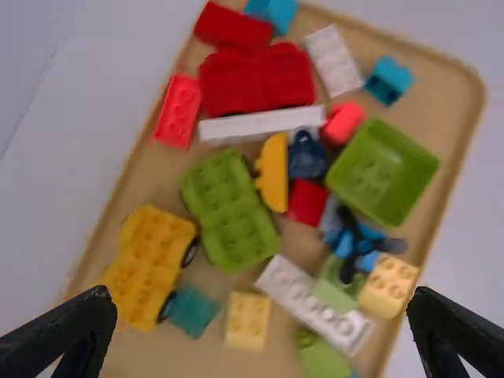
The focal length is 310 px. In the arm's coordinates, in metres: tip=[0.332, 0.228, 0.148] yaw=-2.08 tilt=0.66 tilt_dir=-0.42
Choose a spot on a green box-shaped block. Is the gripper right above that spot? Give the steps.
Green box-shaped block: pixel (382, 174)
Spot straight below the gripper: (274, 272)
Gap right in the picture: about 0.090 m
Gap up in the picture: about 0.078 m
Picture right, in the arm's axes = (cos(yaw), sin(yaw)) = (cos(-2.08), sin(-2.08)) = (-0.487, -0.873)
Picture up, in the arm's axes = (-sin(yaw), cos(yaw)) = (0.873, -0.487)
Move = gap right * picture right + gap up * picture up = 0.090 * (-0.487, -0.873) + 0.078 * (0.873, -0.487) = (0.024, -0.117) m
New position = tip + move = (0.332, 0.228) + (0.024, -0.117) = (0.356, 0.111) m
Length of the move = sqrt(0.024^2 + (-0.117)^2) = 0.119 m
Lined up (within 0.02 m)? 0.119 >= 0.02, so no
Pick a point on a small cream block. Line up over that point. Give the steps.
Small cream block: pixel (246, 323)
Spot straight below the gripper: (274, 272)
Gap right in the picture: about -0.024 m
Gap up in the picture: about -0.040 m
Picture right, in the arm's axes = (cos(yaw), sin(yaw)) = (cos(-2.08), sin(-2.08)) = (-0.487, -0.873)
Picture up, in the arm's axes = (-sin(yaw), cos(yaw)) = (0.873, -0.487)
Move = gap right * picture right + gap up * picture up = -0.024 * (-0.487, -0.873) + (-0.040) * (0.873, -0.487) = (-0.023, 0.040) m
New position = tip + move = (0.332, 0.228) + (-0.023, 0.040) = (0.309, 0.268) m
Length of the move = sqrt((-0.023)^2 + 0.040^2) = 0.046 m
Lined up before the move (within 0.02 m)? 0.046 >= 0.02, so no
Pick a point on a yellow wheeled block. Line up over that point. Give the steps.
Yellow wheeled block: pixel (150, 261)
Spot straight below the gripper: (274, 272)
Gap right in the picture: about -0.101 m
Gap up in the picture: about 0.010 m
Picture right, in the arm's axes = (cos(yaw), sin(yaw)) = (cos(-2.08), sin(-2.08)) = (-0.487, -0.873)
Picture up, in the arm's axes = (-sin(yaw), cos(yaw)) = (0.873, -0.487)
Move = gap right * picture right + gap up * picture up = -0.101 * (-0.487, -0.873) + 0.010 * (0.873, -0.487) = (0.058, 0.083) m
New position = tip + move = (0.332, 0.228) + (0.058, 0.083) = (0.390, 0.311) m
Length of the move = sqrt(0.058^2 + 0.083^2) = 0.101 m
Lined up before the move (within 0.02 m)? 0.101 >= 0.02, so no
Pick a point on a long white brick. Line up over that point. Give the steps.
Long white brick: pixel (315, 302)
Spot straight below the gripper: (274, 272)
Gap right in the picture: about 0.033 m
Gap up in the picture: about -0.024 m
Picture right, in the arm's axes = (cos(yaw), sin(yaw)) = (cos(-2.08), sin(-2.08)) = (-0.487, -0.873)
Picture up, in the arm's axes = (-sin(yaw), cos(yaw)) = (0.873, -0.487)
Move = gap right * picture right + gap up * picture up = 0.033 * (-0.487, -0.873) + (-0.024) * (0.873, -0.487) = (-0.037, -0.017) m
New position = tip + move = (0.332, 0.228) + (-0.037, -0.017) = (0.295, 0.211) m
Length of the move = sqrt((-0.037)^2 + (-0.017)^2) = 0.041 m
Lined up before the move (within 0.02 m)? 0.041 >= 0.02, so no
